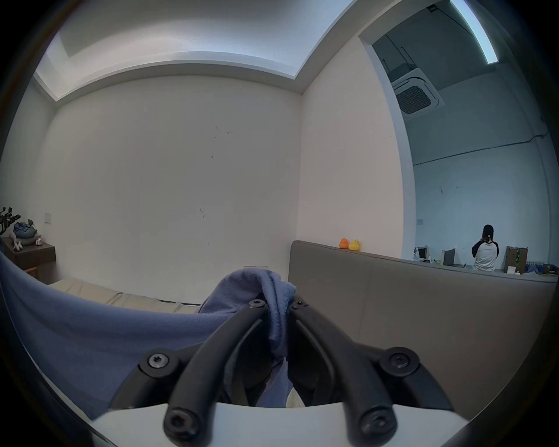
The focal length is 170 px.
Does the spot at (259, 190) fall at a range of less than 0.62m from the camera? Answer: No.
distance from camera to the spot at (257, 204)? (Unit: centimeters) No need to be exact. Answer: Maybe 113cm.
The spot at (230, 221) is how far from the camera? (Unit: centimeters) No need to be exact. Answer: Close to 106cm.
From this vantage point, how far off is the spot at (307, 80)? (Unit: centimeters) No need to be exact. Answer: I'd say 106cm.
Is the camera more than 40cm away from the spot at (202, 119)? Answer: Yes.
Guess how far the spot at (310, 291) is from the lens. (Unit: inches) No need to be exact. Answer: Roughly 33in.
